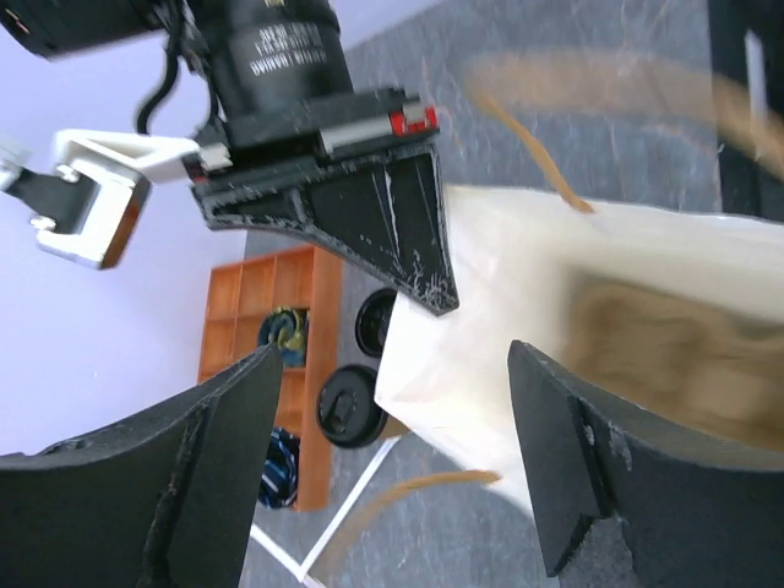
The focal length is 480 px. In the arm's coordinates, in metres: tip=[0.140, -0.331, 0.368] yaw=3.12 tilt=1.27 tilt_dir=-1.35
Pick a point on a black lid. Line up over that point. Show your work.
Black lid: pixel (352, 422)
Where the gripper would land: (648, 413)
Gap right in the picture ~ -0.250 m
Gap up in the picture ~ -0.002 m
Picture right, in the arm's axes = (cos(yaw), sin(yaw)) = (cos(3.12), sin(3.12)) = (-1.000, 0.022)
Picture up, in the arm's axes = (-sin(yaw), cos(yaw)) = (-0.022, -1.000)
Move = gap right * picture right + gap up * picture up = -0.250 * (-1.000, 0.022) + (-0.002) * (-0.022, -1.000) = (0.250, -0.003) m
Goal = tip + move = (0.140, -0.331) + (0.250, -0.003) = (0.390, -0.334) m
Length of the move = sqrt(0.250**2 + (-0.003)**2) = 0.250 m
Lined up before the move (within 0.02 m)? 0.250 >= 0.02, so no
